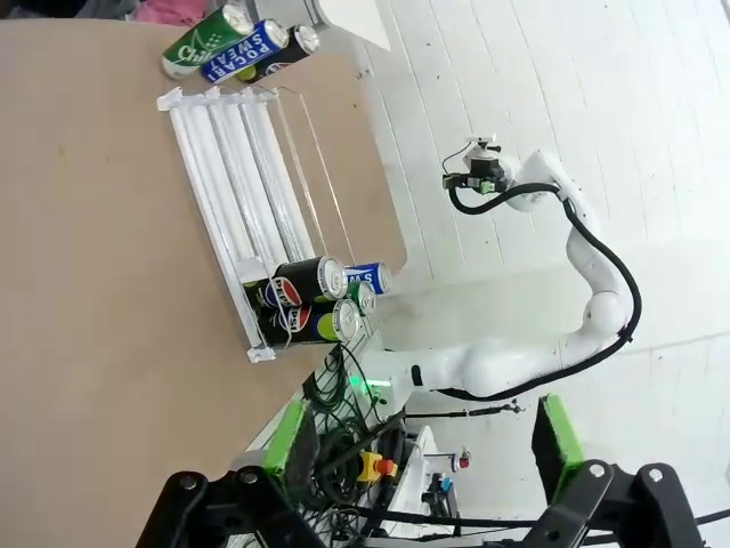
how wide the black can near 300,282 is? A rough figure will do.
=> Approximately 5 centimeters.
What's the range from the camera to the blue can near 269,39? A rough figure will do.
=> Approximately 48 centimeters.
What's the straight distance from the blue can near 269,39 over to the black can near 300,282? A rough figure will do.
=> Approximately 33 centimeters.
